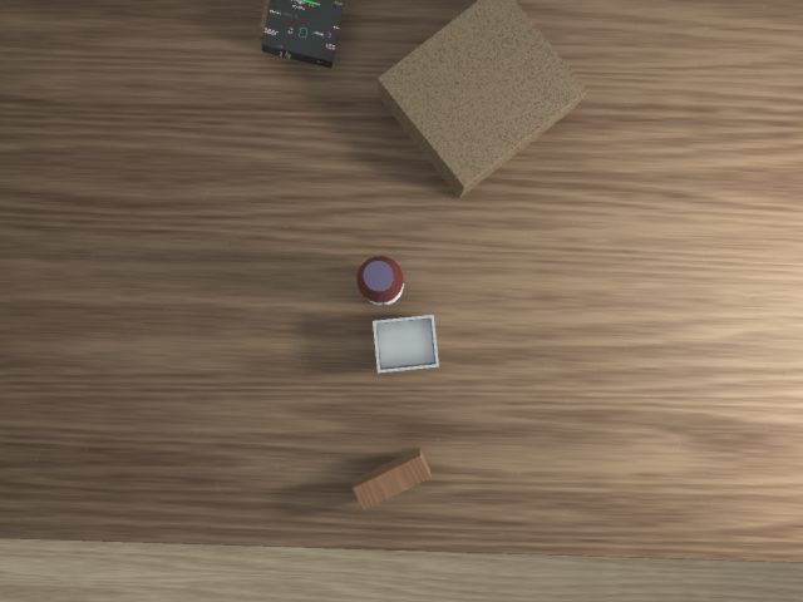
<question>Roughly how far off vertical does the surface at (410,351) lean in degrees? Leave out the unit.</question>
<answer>90</answer>
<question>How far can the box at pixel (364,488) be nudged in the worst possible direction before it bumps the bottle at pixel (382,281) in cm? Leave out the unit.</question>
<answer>18</answer>
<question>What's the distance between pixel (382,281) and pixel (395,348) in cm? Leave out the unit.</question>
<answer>16</answer>
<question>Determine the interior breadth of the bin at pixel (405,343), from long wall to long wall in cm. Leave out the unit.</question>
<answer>5</answer>
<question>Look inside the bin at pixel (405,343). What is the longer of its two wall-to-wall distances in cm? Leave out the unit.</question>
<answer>6</answer>
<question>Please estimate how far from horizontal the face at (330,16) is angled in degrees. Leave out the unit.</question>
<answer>11</answer>
